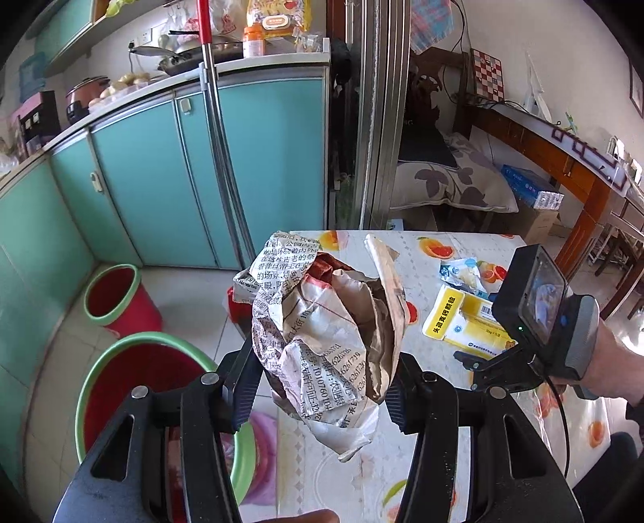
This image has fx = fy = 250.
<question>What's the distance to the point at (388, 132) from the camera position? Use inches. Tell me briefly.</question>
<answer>I'd estimate 13.9 inches.</answer>
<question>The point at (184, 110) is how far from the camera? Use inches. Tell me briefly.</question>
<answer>20.1 inches.</answer>
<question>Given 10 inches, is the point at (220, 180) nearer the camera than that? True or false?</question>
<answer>false</answer>
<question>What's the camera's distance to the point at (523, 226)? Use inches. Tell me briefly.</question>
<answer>Close to 34.1 inches.</answer>
